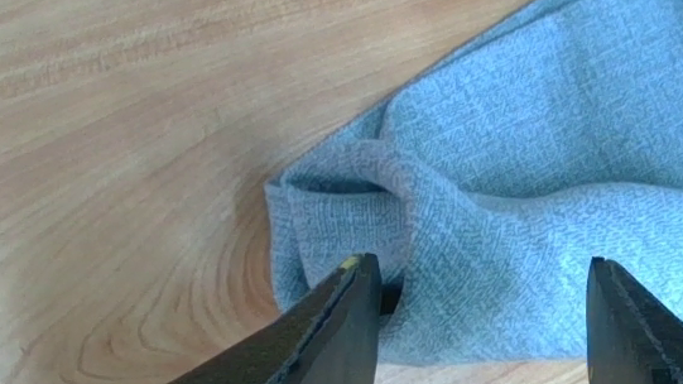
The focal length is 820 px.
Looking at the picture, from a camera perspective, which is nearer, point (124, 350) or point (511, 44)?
point (124, 350)

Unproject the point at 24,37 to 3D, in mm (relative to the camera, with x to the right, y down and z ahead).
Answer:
(-70, -35, 199)

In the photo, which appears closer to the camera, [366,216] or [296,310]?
[296,310]

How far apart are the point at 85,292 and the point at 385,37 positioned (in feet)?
0.327

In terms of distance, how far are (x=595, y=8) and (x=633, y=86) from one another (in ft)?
0.092

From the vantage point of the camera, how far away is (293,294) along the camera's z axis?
0.680 ft

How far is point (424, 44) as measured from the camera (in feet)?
0.758

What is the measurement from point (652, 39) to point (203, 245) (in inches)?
6.19

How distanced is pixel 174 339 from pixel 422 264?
6.6cm

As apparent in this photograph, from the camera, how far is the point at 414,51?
230mm

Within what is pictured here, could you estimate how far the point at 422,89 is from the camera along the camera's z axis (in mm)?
227

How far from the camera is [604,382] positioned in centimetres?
11.9

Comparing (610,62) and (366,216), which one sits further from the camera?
(610,62)

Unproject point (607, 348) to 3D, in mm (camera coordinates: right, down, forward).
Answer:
(38, 22, 114)

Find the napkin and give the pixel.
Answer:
(576, 172)

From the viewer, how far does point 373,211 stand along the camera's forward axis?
0.189m

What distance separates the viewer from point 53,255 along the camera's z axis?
0.196 m

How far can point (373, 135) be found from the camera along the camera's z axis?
0.222m
